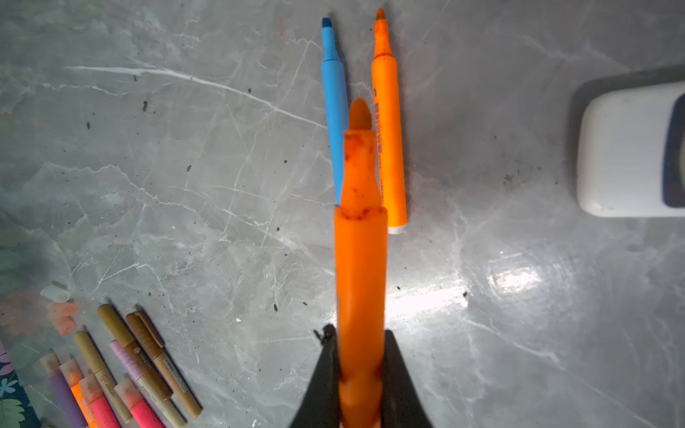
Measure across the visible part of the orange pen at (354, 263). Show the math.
Actual size ≈ 1.4 cm
Endpoints: (335, 263), (386, 263)
Apparent size = 386 - 335 = 51 px
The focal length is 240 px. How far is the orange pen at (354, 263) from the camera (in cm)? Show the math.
Distance from the camera = focal length * actual size / apparent size = 240 * 1.4 / 51 = 6.6 cm
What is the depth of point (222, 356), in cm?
25.2
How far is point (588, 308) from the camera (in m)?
0.136
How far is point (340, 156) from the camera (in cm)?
15.4
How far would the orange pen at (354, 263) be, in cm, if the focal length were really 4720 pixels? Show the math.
Distance from the camera = focal length * actual size / apparent size = 4720 * 1.4 / 51 = 129.6 cm
